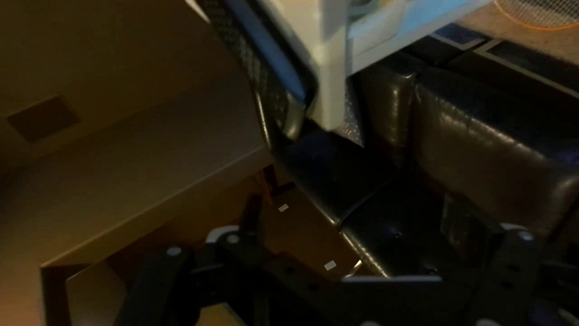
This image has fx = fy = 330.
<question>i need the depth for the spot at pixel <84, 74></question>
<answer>The spot at pixel <84, 74> sits about 1.974 m away.</answer>
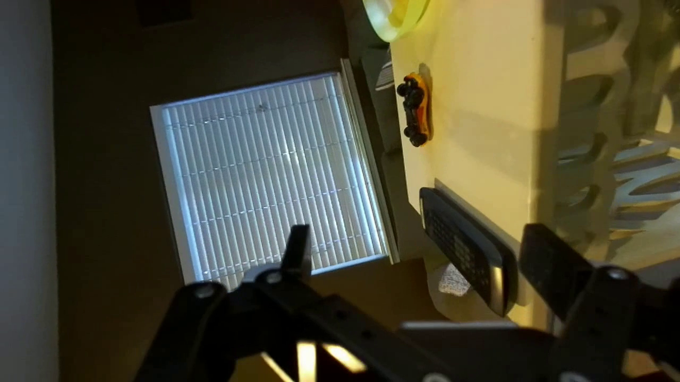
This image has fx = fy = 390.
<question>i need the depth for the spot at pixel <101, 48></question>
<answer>The spot at pixel <101, 48> sits about 2.210 m away.</answer>
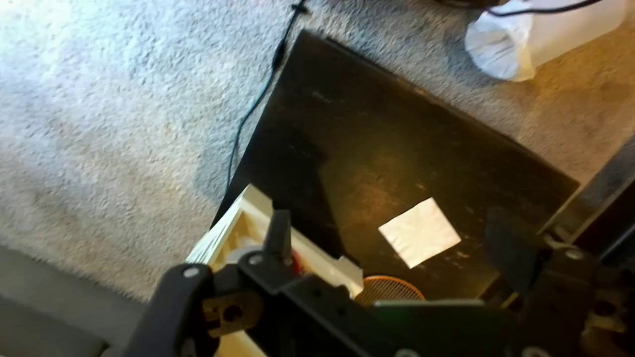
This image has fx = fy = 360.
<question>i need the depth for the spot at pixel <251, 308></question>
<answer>The spot at pixel <251, 308> sits about 0.116 m away.</answer>
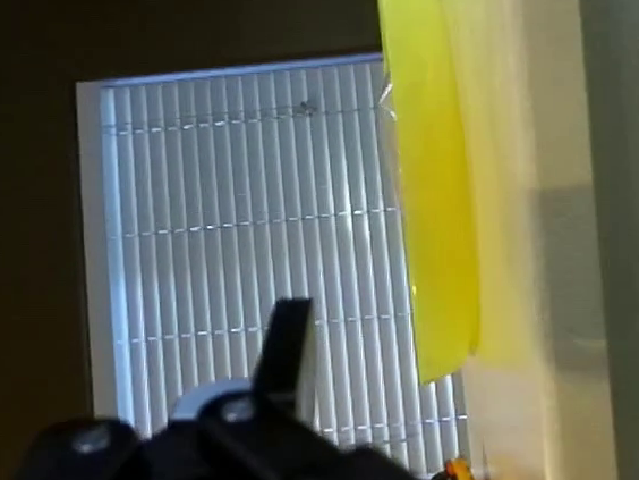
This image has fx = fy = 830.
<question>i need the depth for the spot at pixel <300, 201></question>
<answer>The spot at pixel <300, 201> sits about 2.211 m away.</answer>
